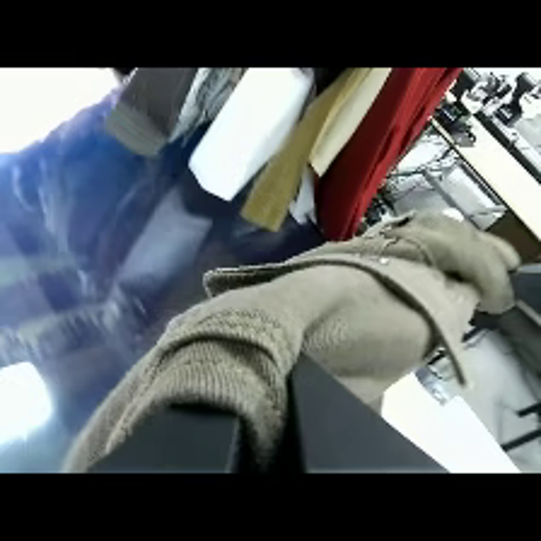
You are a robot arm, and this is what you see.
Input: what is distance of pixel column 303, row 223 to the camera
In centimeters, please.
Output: 132.3 centimeters or so.
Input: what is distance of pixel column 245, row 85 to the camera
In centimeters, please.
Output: 109.9 centimeters or so.
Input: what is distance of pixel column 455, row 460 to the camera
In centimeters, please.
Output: 102.0 centimeters or so.
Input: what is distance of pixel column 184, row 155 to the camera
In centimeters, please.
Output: 124.6 centimeters or so.
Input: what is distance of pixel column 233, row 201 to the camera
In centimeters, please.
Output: 124.2 centimeters or so.
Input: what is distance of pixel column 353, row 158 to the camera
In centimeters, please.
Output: 113.6 centimeters or so.
